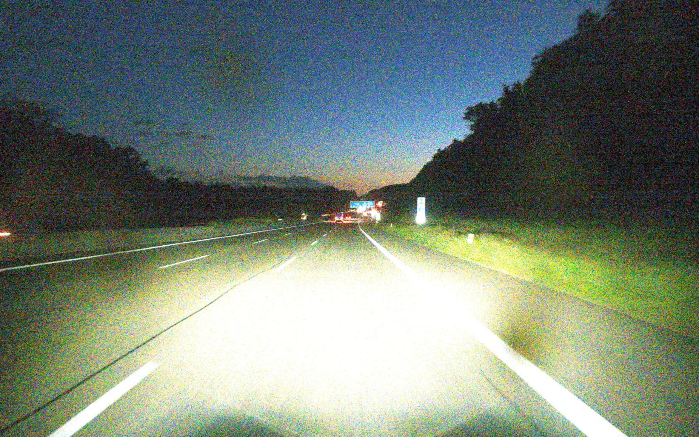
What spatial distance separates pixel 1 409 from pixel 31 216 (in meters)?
80.7

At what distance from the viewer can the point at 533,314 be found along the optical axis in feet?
34.0

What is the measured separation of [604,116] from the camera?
35.0 meters

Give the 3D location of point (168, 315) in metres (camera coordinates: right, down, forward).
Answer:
(-2.88, 1.47, 9.74)

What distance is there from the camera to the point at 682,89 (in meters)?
27.4

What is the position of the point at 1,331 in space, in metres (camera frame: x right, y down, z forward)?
(-4.65, 1.44, 8.23)

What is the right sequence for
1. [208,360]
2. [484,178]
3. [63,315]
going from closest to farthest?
[208,360], [63,315], [484,178]

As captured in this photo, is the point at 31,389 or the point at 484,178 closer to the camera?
the point at 31,389

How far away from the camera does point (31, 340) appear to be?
7670mm

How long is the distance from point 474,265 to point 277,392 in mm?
16879

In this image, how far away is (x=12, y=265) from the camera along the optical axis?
63.5ft

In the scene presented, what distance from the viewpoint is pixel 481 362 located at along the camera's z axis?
6702 mm

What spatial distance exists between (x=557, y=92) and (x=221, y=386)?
40.7m

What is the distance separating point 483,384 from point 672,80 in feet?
87.7

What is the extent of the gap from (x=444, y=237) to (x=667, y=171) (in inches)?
587

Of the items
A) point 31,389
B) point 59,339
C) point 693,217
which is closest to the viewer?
point 31,389

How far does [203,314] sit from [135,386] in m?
4.30

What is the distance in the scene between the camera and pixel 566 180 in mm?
29901

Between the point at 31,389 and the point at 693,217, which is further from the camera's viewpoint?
the point at 693,217

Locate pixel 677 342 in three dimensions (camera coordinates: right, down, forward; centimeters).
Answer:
(431, 155, 796)

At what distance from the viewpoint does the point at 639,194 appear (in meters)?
19.7

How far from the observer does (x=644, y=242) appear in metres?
18.0

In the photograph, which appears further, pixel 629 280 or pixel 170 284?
pixel 170 284
